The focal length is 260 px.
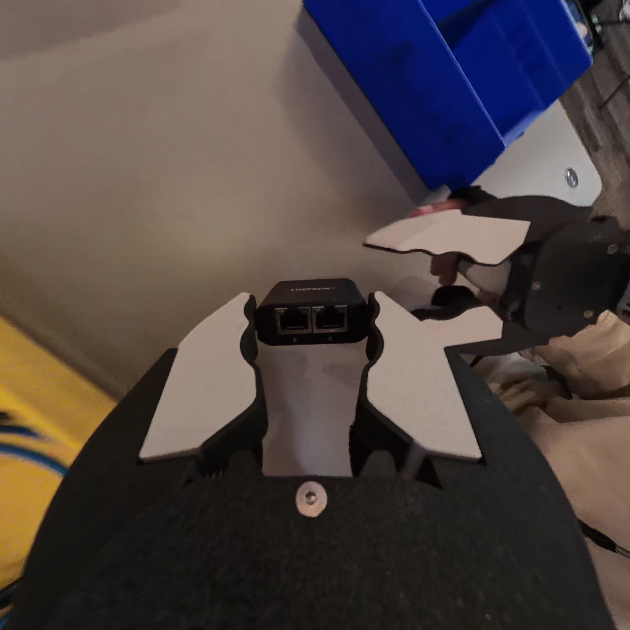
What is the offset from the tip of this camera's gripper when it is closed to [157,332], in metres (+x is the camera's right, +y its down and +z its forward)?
(-0.137, 0.025, 0.088)

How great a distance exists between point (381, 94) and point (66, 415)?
0.410 meters

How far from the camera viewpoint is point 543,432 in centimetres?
32.0

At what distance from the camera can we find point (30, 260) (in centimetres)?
20.6

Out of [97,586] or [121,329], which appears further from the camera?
[121,329]

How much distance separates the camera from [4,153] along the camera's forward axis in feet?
0.674

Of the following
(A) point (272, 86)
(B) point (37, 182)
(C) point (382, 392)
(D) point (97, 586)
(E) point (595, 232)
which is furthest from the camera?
(A) point (272, 86)

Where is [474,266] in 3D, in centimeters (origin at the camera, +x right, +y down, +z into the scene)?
(12.0, -3.7, 19.9)

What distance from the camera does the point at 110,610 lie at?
37 mm

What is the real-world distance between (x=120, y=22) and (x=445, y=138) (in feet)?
1.079

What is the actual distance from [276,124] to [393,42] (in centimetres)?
13.7

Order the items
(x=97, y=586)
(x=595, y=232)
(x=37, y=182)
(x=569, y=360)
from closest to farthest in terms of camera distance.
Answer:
(x=97, y=586) → (x=595, y=232) → (x=37, y=182) → (x=569, y=360)

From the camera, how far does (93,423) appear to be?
0.155 meters

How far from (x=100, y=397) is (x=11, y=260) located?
0.415 ft

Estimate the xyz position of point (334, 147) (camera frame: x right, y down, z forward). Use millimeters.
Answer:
(23, -193, 305)

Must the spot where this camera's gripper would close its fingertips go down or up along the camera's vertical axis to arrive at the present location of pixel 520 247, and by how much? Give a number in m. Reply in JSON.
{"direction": "up", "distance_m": 0.033}

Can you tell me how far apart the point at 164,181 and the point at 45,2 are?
0.166m

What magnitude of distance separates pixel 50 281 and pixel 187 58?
24.3cm

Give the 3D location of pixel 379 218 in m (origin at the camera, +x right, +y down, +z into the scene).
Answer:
(0.077, -0.117, 0.318)

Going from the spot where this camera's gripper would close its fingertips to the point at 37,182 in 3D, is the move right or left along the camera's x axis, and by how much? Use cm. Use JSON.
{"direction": "left", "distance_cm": 22.0}

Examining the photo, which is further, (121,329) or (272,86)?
(272,86)

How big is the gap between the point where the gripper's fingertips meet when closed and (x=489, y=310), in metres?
0.120

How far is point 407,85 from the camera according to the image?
278 mm

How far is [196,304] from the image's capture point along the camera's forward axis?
24.4 cm

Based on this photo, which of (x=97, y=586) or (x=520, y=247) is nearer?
(x=97, y=586)

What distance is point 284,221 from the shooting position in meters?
0.278

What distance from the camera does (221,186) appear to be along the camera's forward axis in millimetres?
259
